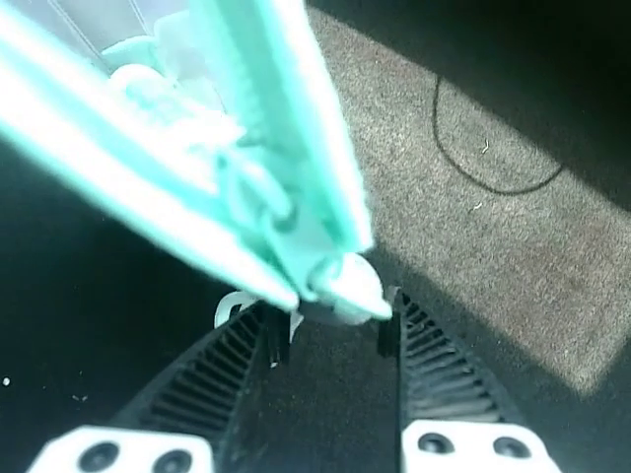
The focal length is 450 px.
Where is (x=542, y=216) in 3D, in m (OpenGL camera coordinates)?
(0.145, 0.008, -0.281)

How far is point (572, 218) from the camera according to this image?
28.3 centimetres

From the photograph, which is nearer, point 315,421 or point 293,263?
point 293,263

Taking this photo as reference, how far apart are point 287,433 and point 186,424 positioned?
0.18 meters

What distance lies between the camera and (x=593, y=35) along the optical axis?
292mm

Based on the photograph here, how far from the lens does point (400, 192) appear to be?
0.885 feet

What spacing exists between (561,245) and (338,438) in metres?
0.18

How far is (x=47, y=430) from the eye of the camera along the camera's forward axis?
0.23m

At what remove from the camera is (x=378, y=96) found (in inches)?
10.72

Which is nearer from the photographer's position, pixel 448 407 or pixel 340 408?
pixel 448 407

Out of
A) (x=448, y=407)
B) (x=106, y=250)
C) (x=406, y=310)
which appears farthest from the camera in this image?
(x=106, y=250)

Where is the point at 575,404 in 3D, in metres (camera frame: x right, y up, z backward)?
(0.159, -0.106, -0.270)

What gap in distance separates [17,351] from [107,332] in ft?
0.15

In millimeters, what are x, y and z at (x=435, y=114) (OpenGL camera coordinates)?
(77, 70, -276)

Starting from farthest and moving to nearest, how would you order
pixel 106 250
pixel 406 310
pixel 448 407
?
1. pixel 106 250
2. pixel 406 310
3. pixel 448 407

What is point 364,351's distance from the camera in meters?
0.26

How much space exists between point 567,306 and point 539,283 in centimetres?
2.2

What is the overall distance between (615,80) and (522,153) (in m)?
0.09

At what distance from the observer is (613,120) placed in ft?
0.95

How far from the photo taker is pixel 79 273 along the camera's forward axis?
0.24 metres

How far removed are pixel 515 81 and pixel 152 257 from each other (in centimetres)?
24.5

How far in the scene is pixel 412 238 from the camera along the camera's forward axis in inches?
10.57

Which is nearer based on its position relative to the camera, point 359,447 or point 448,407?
point 448,407
